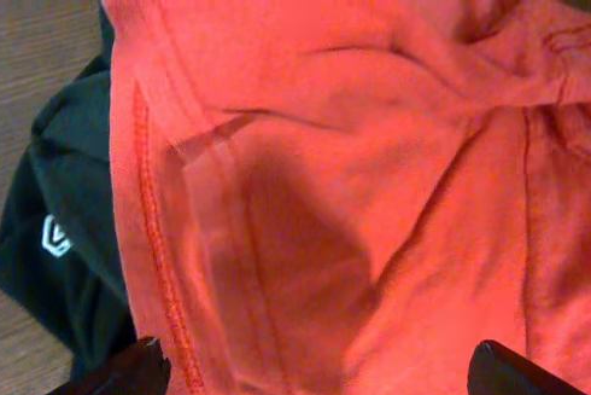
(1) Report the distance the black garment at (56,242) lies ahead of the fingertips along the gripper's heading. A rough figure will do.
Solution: ~4 centimeters.
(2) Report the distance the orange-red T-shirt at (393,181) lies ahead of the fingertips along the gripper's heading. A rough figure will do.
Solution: ~6 centimeters.
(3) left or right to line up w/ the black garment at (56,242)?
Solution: Left.
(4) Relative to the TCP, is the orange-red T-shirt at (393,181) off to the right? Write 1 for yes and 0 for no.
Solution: 1
